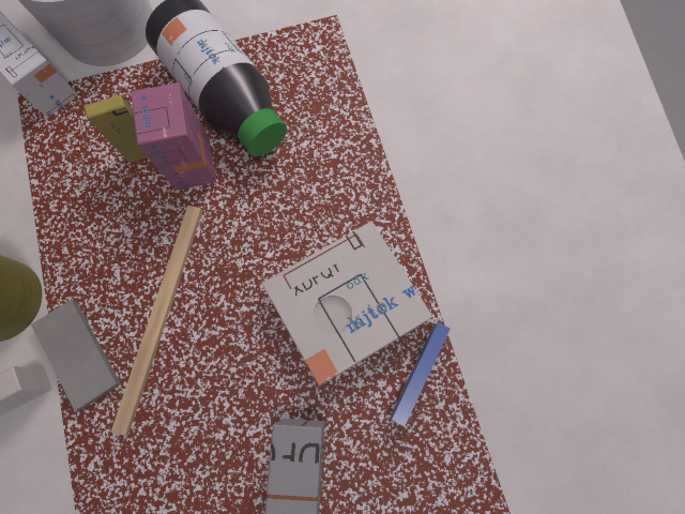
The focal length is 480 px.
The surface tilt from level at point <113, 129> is 90 degrees.
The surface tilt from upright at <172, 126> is 90 degrees.
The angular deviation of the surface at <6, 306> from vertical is 1 degree.
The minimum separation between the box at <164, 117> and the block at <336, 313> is 8.4 cm.
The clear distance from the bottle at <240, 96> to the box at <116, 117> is 3.5 cm.
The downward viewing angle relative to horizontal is 75 degrees.
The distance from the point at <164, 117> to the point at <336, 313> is 15.0 cm.
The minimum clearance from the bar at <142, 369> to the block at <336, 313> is 5.8 cm.
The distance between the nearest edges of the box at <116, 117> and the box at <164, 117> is 0.7 cm.
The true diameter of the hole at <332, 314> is 2.3 cm.
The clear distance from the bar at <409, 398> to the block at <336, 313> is 0.5 cm.
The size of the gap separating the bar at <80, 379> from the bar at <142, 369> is 0.6 cm.
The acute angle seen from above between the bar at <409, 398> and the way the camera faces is 28 degrees.
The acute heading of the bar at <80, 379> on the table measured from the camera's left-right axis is 56 degrees.
